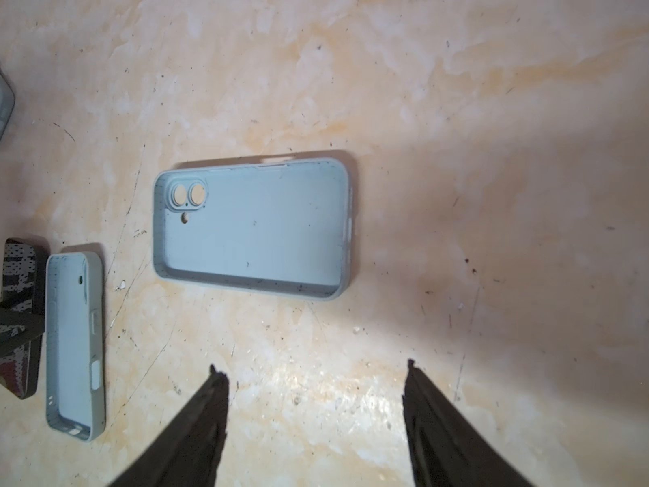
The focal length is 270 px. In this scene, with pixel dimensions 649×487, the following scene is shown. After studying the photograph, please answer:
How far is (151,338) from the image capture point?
210 mm

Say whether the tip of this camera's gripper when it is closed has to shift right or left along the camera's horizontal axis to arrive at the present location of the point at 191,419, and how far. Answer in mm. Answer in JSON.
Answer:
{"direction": "left", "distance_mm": 30}

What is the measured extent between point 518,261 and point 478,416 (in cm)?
6.9

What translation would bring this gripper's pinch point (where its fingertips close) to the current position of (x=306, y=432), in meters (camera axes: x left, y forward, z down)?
(0.006, 0.066, 0.055)

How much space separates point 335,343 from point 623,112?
0.160 metres

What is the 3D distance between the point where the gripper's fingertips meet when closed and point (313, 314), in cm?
6.6

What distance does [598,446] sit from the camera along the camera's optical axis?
11.5cm

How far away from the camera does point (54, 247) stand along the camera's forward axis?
0.262m

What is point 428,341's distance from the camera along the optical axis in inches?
5.45

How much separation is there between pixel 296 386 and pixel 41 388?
292mm

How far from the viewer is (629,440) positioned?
112 mm

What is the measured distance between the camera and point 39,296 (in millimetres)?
267

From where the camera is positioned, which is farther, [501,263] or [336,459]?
[336,459]

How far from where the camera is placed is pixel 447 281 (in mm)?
136

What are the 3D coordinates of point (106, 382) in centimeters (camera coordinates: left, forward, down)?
(18.7, 23.0, 11.2)

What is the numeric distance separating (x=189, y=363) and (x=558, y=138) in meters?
0.247

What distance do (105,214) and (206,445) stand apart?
0.237 meters

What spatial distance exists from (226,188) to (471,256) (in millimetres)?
153

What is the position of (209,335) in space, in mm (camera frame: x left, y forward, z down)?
(81, 189, 60)

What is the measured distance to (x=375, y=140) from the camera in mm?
149

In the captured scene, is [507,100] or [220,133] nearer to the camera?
[507,100]

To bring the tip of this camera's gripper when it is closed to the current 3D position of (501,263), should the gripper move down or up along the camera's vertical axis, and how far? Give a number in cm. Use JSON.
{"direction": "up", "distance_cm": 4.0}

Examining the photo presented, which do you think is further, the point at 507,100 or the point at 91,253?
the point at 91,253

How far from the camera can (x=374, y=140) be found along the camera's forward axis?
0.149 meters

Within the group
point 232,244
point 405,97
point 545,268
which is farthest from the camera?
point 232,244

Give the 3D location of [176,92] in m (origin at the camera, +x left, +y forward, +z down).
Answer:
(0.115, 0.205, -0.110)

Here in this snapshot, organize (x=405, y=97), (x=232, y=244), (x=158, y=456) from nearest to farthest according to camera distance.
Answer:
1. (x=158, y=456)
2. (x=405, y=97)
3. (x=232, y=244)
